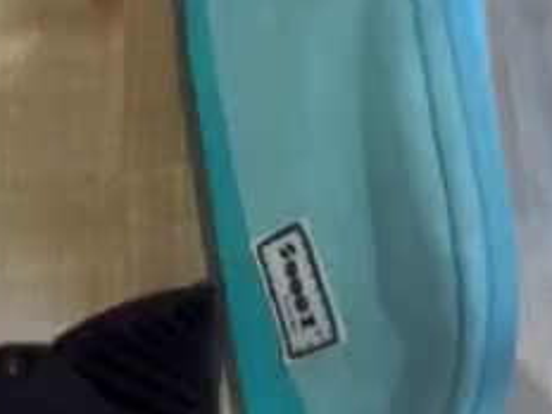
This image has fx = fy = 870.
Q1. How far away from the viewer does pixel (400, 355) sit?
A1. 211mm

Q2. Could you estimate how far pixel (303, 15) is from the camera?
A2. 227mm

Q3. How far from the camera would you say pixel (438, 67) is?
A3. 205mm

Q4. Depth to pixel (300, 182), please.
A4. 227mm

Q5. distance camera pixel (327, 113)
A5. 222mm

